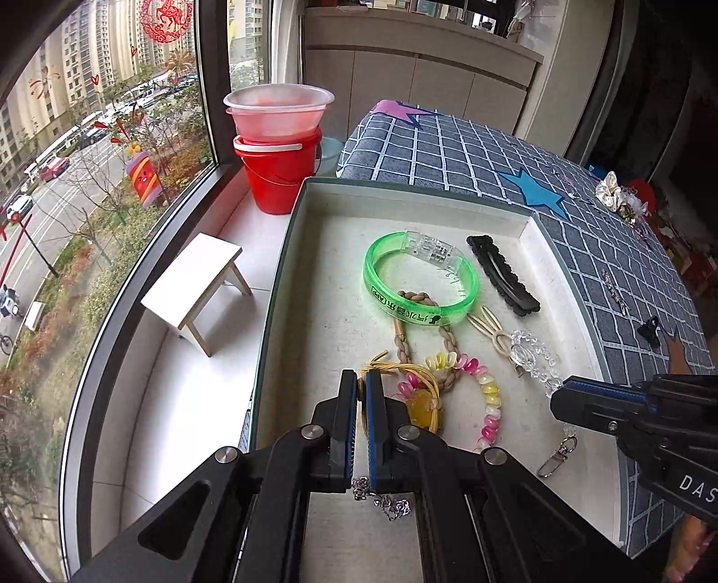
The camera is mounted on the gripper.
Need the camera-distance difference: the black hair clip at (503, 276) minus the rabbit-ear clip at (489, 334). Just about 0.028 metres.
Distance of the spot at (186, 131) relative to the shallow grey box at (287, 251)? roughly 0.967 metres
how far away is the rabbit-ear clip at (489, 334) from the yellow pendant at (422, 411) I get 0.073 metres.
